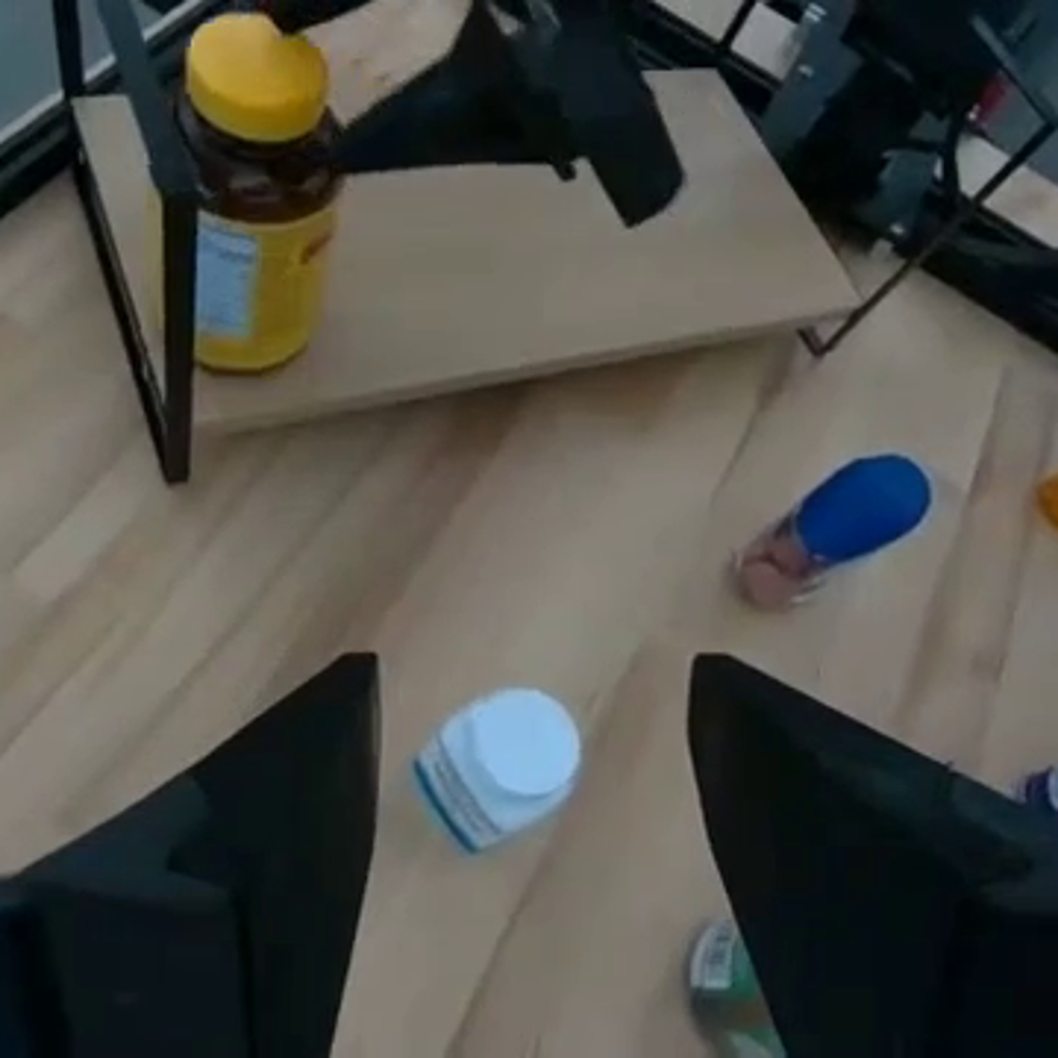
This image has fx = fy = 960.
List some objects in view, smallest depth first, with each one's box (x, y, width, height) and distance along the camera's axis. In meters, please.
yellow bottle: [176, 15, 168, 358], 0.315 m
white pill bottle: [414, 688, 168, 164], 0.333 m
green bottle: [688, 920, 97, 138], 0.376 m
bottle with blue cap: [735, 453, 197, 155], 0.419 m
wooden shelf: [76, 71, 782, 361], 0.474 m

